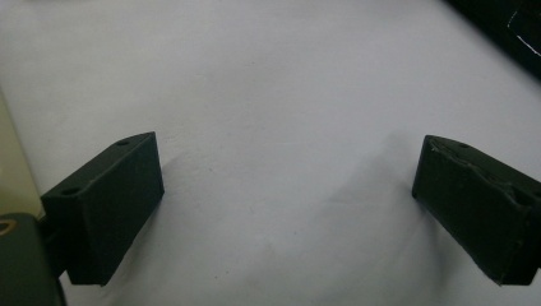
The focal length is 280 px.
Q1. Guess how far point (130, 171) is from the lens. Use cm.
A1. It's 7.4 cm away.

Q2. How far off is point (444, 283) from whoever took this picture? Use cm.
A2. Close to 8.8 cm.

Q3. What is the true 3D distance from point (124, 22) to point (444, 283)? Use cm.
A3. Best guess: 16.8 cm.

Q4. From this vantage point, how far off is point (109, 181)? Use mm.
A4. Approximately 66 mm.

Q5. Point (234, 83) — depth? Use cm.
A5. Point (234, 83) sits about 11.8 cm away.

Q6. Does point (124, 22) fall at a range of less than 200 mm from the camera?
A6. Yes.

